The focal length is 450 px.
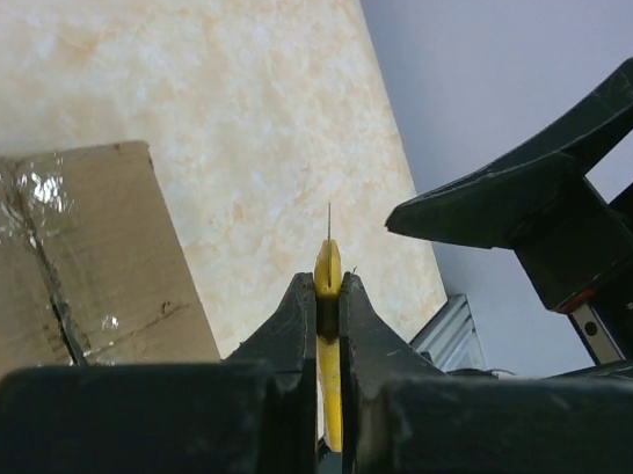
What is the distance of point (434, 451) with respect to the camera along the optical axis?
0.03 metres

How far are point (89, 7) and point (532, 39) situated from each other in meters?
0.65

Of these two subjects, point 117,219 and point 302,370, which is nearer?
point 302,370

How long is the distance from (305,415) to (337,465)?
21.37 inches

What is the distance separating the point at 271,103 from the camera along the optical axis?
561 millimetres

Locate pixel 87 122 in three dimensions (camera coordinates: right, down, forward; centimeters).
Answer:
(-19.1, -9.6, 37.8)

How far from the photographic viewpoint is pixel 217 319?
446 millimetres

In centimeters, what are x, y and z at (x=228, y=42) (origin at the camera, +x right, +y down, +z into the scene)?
(-10.1, -22.6, 52.1)

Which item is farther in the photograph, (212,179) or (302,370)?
(212,179)

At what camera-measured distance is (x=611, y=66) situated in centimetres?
66.2

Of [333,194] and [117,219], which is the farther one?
[333,194]

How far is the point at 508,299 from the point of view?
0.86 metres

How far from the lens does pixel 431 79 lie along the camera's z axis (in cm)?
82.0

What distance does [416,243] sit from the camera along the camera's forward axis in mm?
792

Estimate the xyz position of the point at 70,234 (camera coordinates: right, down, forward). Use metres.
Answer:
(-0.138, -0.001, 0.255)

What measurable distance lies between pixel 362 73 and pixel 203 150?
38.9cm

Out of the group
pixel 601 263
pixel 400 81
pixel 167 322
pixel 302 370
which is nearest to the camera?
pixel 302 370

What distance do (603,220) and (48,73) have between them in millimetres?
397

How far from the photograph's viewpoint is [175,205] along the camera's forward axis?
1.413ft

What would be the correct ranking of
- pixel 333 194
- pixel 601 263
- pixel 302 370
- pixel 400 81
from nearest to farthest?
pixel 302 370 → pixel 601 263 → pixel 333 194 → pixel 400 81

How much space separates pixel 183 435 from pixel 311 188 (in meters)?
0.57

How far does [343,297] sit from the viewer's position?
12.0 cm

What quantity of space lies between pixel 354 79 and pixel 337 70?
0.04m
